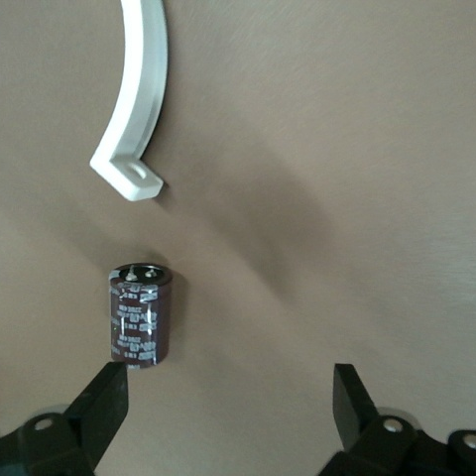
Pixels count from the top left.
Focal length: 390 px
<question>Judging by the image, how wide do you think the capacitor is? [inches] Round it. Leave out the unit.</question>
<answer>1</answer>
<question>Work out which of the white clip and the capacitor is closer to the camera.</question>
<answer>white clip</answer>
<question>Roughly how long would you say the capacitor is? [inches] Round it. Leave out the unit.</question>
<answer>2</answer>
